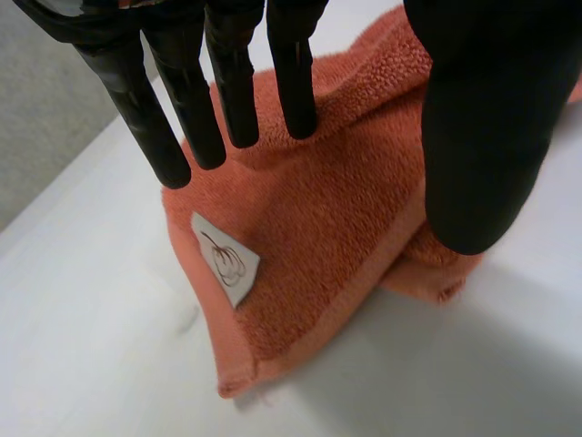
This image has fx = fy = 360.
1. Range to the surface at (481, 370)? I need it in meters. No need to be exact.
0.12 m
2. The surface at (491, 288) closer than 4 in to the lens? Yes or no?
No
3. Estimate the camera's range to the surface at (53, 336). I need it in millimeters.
273 mm
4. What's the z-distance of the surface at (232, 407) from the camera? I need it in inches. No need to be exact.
6 in
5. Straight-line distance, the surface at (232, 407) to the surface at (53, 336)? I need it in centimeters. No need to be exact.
20 cm
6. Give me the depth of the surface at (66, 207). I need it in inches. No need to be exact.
18 in
